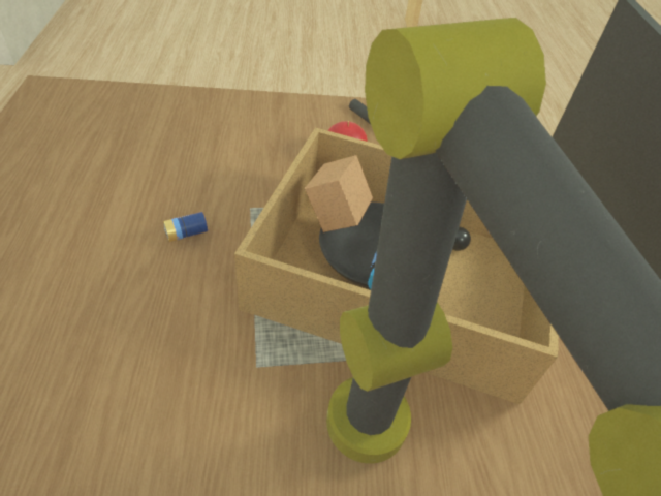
Of the point at (358, 102) and the battery @ (185, 226), the camera is farther from the point at (358, 102).
Of the point at (105, 251) and the point at (17, 93), the camera is farther from the point at (17, 93).
Of the point at (276, 284) and the point at (559, 155), the camera is farther from the point at (276, 284).
Of the point at (313, 468) and the box @ (339, 194), the camera is farther from the box @ (339, 194).
The scene depth at the point at (481, 310) is 0.766 meters.
